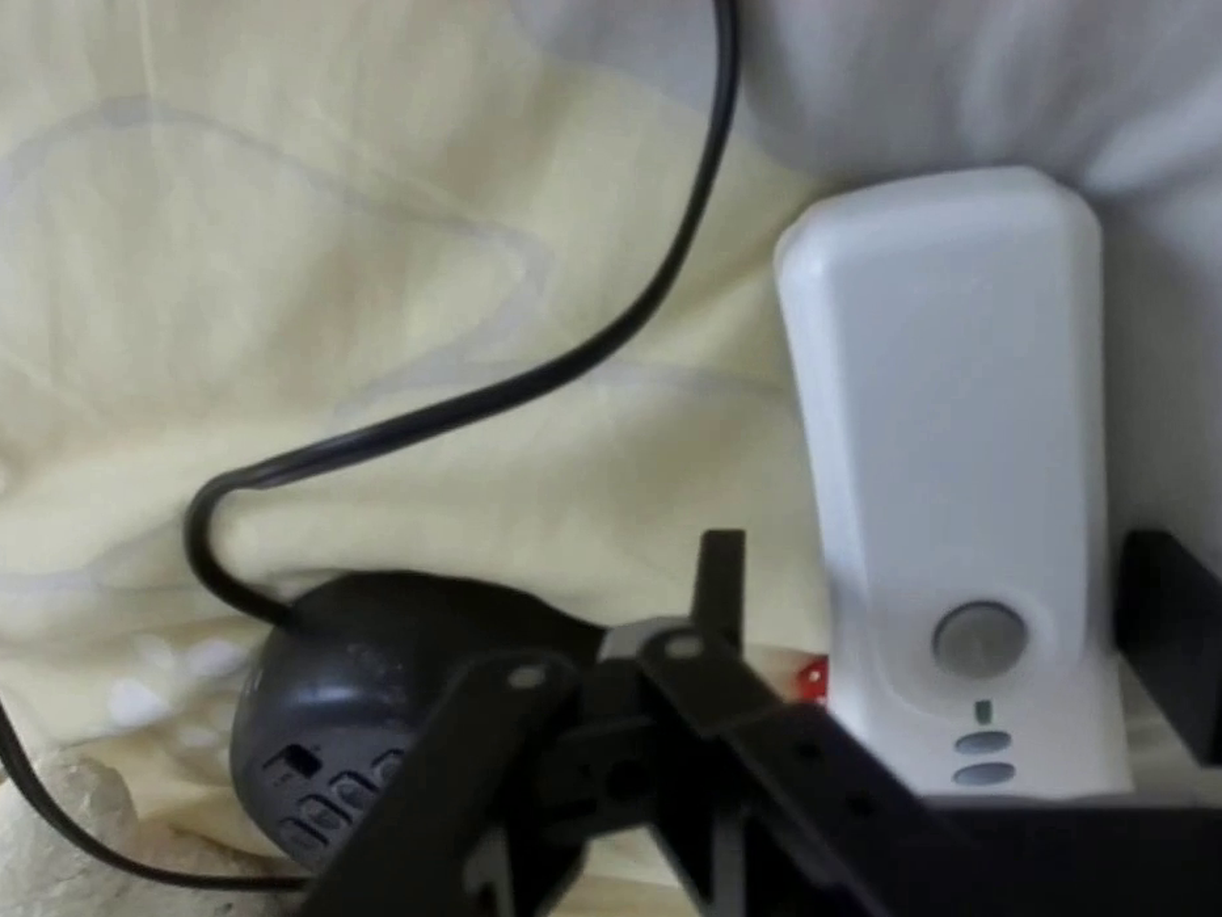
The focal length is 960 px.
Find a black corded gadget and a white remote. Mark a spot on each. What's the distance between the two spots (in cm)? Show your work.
Black corded gadget: at (354, 676), depth ≈ 19.2 cm
White remote: at (963, 433), depth ≈ 14.4 cm
Difference in the image plane ≈ 12.0 cm
Depth difference = 19.2 - 14.4 = 4.8 cm
Straight-line distance = sqrt(difference in the image plane^2 + depth difference^2) = sqrt(12.0^2 + 4.8^2) = 12.9 cm
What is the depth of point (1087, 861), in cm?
8.8
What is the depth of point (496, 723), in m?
0.105
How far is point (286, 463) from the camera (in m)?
0.180
